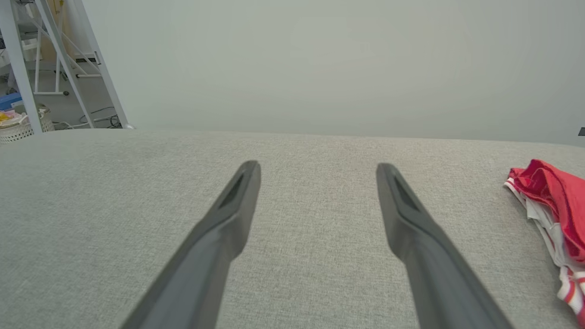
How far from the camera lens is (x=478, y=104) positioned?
1.941 ft

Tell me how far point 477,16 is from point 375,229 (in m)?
0.486

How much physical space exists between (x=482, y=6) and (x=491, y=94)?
0.177 m

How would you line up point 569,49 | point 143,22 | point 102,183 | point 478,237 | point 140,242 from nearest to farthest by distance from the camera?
point 478,237
point 140,242
point 102,183
point 569,49
point 143,22

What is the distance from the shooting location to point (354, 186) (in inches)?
13.18

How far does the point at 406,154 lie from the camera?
1.305ft

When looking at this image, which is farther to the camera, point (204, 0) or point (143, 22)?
point (143, 22)

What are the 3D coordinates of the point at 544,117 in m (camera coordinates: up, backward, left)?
(0.097, -0.570, -0.528)

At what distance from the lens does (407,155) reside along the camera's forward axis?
15.52 inches

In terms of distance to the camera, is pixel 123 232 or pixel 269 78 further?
pixel 269 78

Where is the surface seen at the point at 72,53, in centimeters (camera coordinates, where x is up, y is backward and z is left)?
(100.2, -261.7, 199.0)

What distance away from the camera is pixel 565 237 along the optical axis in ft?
0.692

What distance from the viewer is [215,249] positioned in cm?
7.3

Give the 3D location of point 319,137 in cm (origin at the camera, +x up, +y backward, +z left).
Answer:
(4.3, -46.9, -4.2)

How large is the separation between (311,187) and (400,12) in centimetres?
41.8

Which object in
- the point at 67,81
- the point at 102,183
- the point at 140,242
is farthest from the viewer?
the point at 67,81

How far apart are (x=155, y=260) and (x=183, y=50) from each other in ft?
1.902

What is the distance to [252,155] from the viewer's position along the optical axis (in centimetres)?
41.8

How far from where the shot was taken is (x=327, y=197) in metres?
0.321

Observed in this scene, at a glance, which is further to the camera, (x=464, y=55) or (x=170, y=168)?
(x=464, y=55)

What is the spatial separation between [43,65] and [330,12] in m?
2.845

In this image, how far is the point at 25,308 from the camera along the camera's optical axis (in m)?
0.246

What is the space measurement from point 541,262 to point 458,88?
17.72 inches
